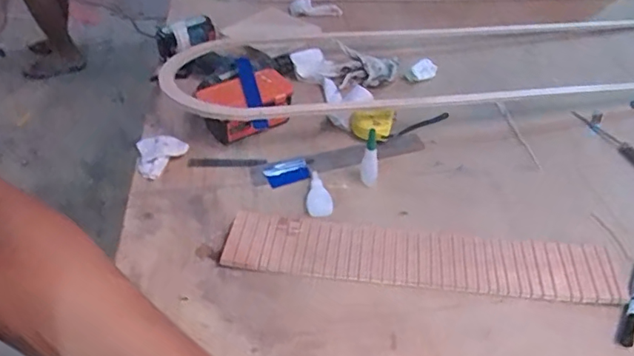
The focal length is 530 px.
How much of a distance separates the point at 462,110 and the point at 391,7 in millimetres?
444

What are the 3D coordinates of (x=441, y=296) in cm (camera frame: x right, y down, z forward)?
(15.4, 14.6, 64.8)

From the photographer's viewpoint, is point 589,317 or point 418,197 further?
point 418,197

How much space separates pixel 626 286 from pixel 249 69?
0.650 metres

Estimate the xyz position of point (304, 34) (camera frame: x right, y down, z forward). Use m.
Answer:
(-0.023, -0.291, 1.087)

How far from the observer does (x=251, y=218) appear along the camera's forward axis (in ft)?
2.397

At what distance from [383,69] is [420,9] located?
0.352m

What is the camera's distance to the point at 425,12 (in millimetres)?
1262

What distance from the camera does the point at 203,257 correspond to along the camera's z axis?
70.4 centimetres

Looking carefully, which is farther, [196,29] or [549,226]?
[196,29]

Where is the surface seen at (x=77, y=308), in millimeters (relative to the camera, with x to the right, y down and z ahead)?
(-167, 91, 392)

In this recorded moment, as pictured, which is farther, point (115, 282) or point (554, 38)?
point (554, 38)

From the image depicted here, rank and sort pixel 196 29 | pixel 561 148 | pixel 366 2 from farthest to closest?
pixel 366 2 > pixel 196 29 > pixel 561 148

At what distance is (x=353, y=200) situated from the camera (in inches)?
31.09

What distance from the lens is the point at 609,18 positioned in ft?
3.625

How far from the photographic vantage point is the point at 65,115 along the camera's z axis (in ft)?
7.360

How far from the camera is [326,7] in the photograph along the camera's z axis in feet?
3.945

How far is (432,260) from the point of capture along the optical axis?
0.675m

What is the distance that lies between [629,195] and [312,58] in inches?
23.46

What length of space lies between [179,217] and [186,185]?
0.234 ft

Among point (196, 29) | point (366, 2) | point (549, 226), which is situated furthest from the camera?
point (366, 2)

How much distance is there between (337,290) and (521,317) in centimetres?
22.4

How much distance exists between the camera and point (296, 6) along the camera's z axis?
120.8 cm
